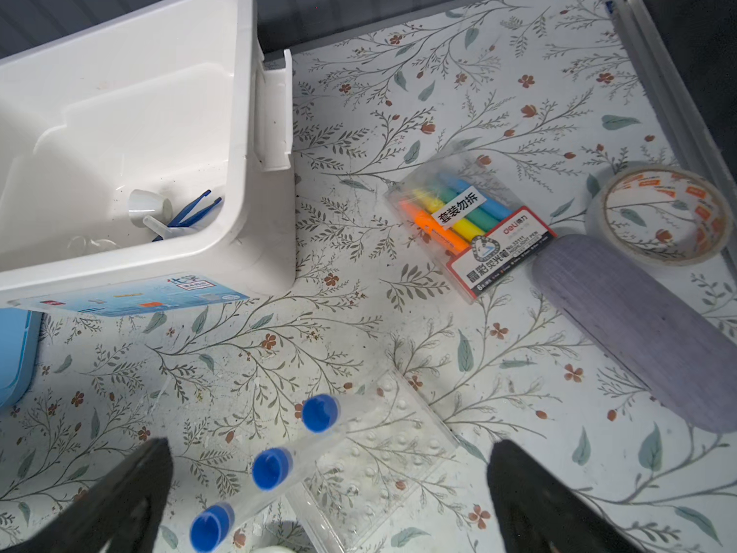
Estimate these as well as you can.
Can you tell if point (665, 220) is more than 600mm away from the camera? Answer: No.
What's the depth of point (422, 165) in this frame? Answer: 359mm.
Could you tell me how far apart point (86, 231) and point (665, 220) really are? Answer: 631mm.
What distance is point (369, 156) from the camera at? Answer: 391mm.
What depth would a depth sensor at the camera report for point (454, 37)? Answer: 426mm.
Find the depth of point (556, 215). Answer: 340mm.
